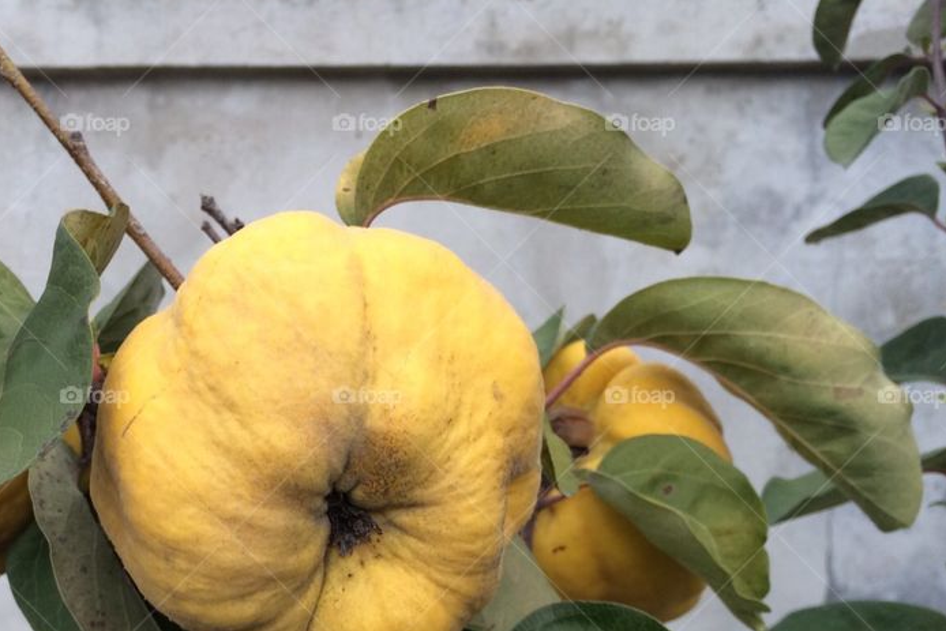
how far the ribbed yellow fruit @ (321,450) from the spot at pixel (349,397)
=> 1.2 cm
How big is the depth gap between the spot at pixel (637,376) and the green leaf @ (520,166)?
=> 6.9 cm
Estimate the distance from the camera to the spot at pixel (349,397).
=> 32.9 cm
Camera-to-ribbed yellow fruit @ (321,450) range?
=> 32.9 cm
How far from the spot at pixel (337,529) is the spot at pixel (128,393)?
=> 5.0 cm
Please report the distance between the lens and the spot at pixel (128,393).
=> 33.9 cm
